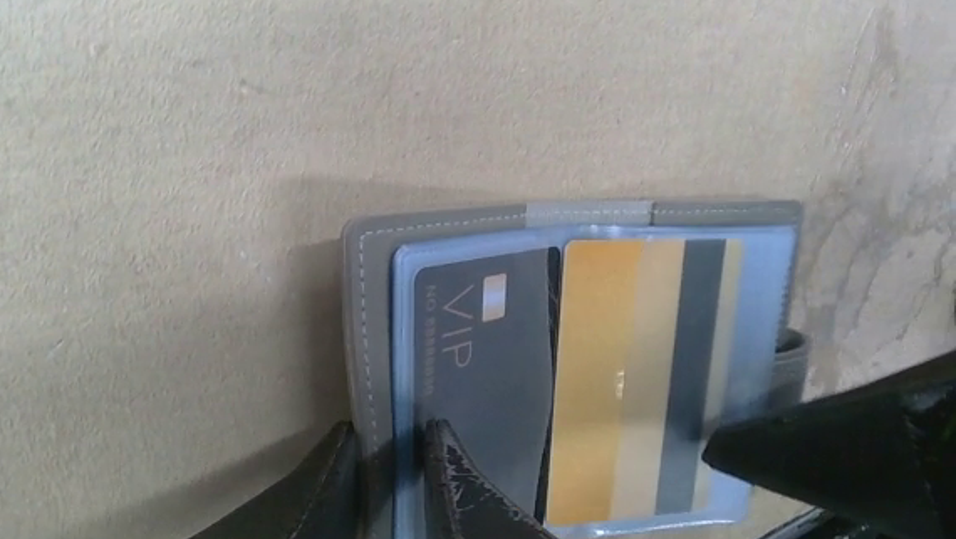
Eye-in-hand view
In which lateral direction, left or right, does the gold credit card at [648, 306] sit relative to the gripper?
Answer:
Right
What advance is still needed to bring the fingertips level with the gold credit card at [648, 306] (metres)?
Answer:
Approx. 0.042 metres
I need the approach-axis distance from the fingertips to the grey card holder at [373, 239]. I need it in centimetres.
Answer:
Approx. 2.1 centimetres
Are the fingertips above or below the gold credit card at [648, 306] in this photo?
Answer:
Below
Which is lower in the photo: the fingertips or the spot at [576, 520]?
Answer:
The spot at [576, 520]
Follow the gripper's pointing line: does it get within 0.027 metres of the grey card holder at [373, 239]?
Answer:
No
